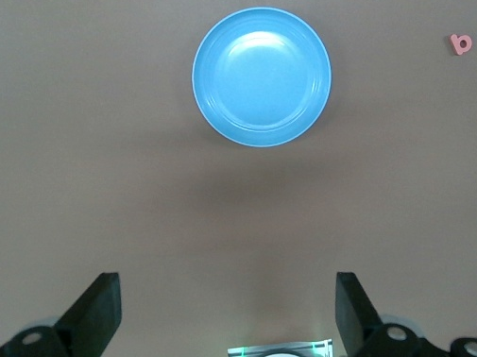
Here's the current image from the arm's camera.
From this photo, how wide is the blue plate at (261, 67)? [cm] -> It measures about 19.6 centimetres.
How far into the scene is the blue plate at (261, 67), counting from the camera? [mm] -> Around 534 millimetres.
